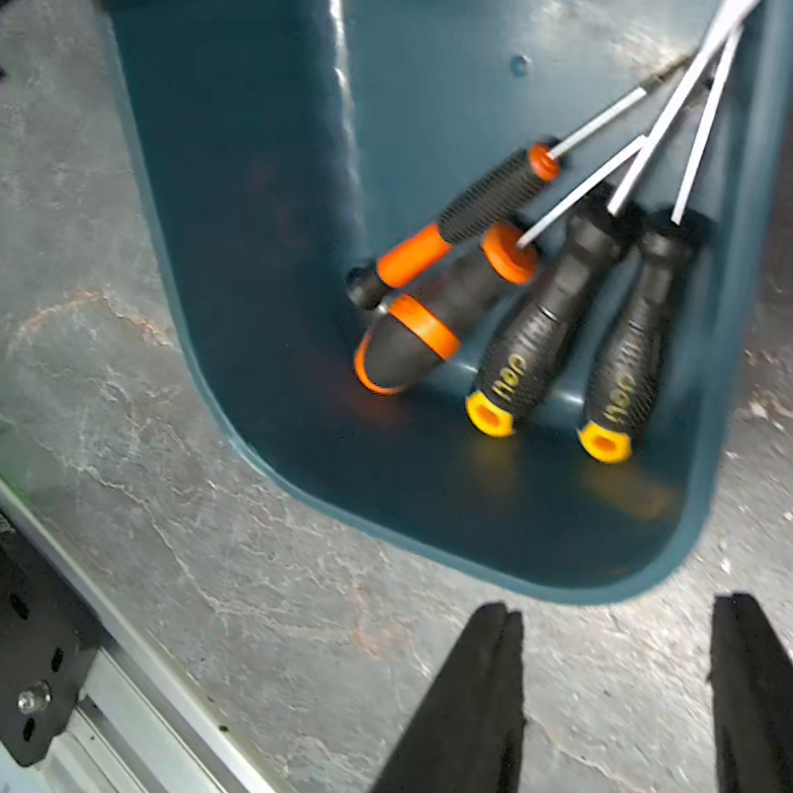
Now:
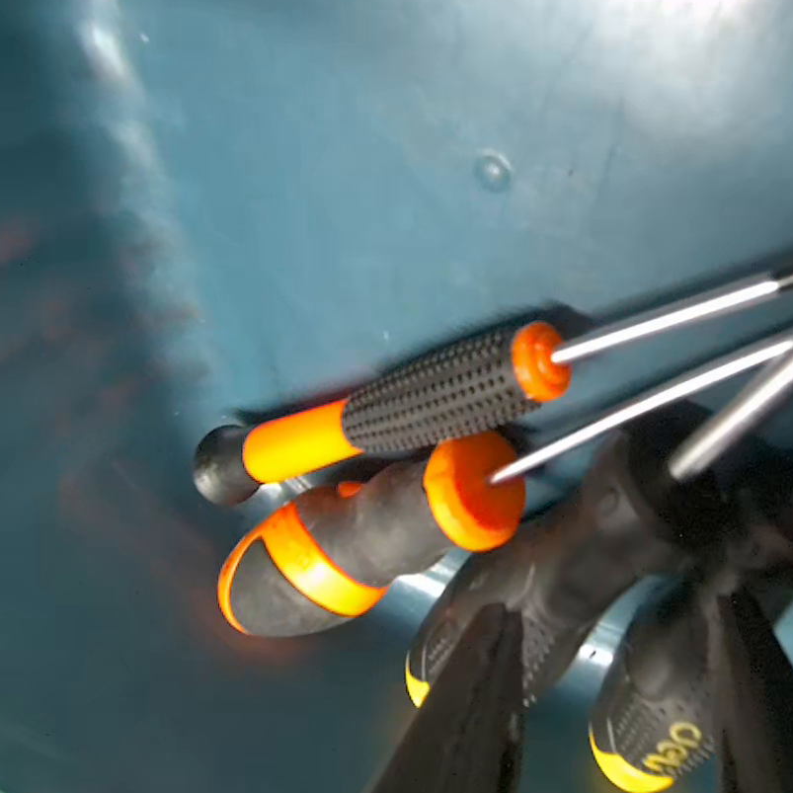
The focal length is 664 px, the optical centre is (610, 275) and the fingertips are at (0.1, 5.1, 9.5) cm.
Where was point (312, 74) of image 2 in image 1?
[436, 26]
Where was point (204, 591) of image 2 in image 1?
[347, 370]
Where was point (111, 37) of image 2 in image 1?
[341, 22]
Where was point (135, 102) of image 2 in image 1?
[341, 56]
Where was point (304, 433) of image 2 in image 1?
[414, 243]
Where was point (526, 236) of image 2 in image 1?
[533, 102]
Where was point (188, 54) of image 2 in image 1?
[375, 28]
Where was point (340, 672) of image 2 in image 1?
[423, 417]
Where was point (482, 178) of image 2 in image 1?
[514, 70]
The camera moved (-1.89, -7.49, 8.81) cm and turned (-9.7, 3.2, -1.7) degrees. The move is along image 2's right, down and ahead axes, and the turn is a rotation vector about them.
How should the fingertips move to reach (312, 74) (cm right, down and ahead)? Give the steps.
Same point in image 1: (436, 26)
Lens distortion: small, but non-square pixels can throw off triangulation
Depth ≈ 9.1 cm
Right of the camera = (x - centre x) · depth / focal length = (312 - 610) · 9.1 / 664 = -4.1 cm
Down from the camera = (y - centre y) · depth / focal length = (74 - 275) · 9.1 / 664 = -2.8 cm
Offset = (right, down, depth) - fingertips = (-4.1, -2.8, 9.1) - (0.1, 5.1, 9.5) = (-4.2, -7.9, -0.4) cm
Between the fingers? no
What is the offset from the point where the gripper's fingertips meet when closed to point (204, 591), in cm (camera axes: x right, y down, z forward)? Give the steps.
Same point in image 1: (347, 370)
Lens distortion: small
With the camera's turn undone = (347, 370) rotated by (9.7, -3.2, 1.7) degrees = (305, 249)
Shift in y = 249 - 591 = -342 px
Pixels from centre = 249 - 275 = -26 px
Depth = (focal length · move down - pixels from centre · move ahead) / shift = (664 · (-7.49) - (-26) · 8.81) / (-342) = (-4973.36 - (-229.06)) / (-342) = -4744.3 / (-342) = 13.9 cm
Right of the camera ≈ -8.5 cm
Down from the camera ≈ 6.2 cm
Offset = (right, down, depth) - fingertips = (-8.5, 6.2, 13.9) - (0.1, 5.1, 9.5) = (-8.6, 1.1, 4.4) cm
Between the fingers? no
